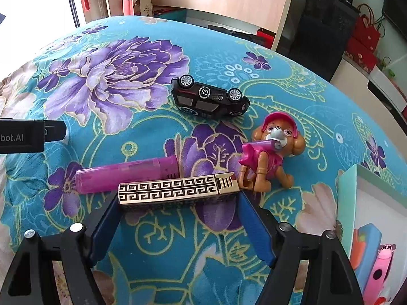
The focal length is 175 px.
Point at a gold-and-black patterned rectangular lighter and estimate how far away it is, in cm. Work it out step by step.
Position in the image: (177, 192)
Opposite edges: (177, 178), (179, 203)
Span in the image = √((179 - 177)² + (203 - 178)²) = 25 px
Physical span ≈ 1.6 cm
Distance = focal length · physical span / span in the image = 175 · 1.6 / 25 = 11.2 cm
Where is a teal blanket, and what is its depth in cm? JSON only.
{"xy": [151, 249], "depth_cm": 10.1}
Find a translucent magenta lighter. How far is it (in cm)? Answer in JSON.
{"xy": [125, 175], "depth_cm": 12.2}
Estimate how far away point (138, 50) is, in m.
0.24
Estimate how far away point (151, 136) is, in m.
0.15
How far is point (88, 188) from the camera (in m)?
0.12
